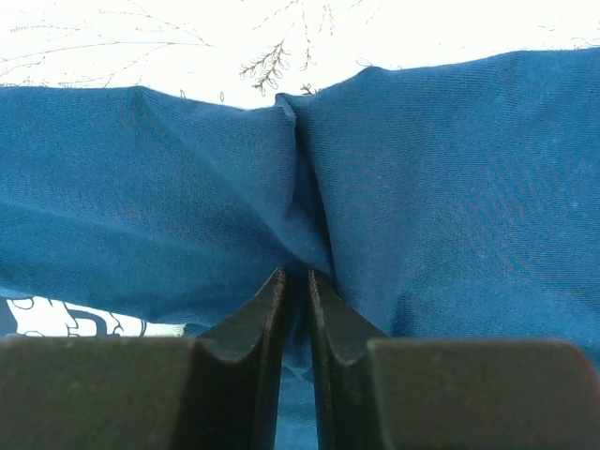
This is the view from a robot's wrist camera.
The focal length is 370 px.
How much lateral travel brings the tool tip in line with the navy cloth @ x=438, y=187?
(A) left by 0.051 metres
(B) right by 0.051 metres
B
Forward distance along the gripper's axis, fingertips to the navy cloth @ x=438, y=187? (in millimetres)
15 millimetres
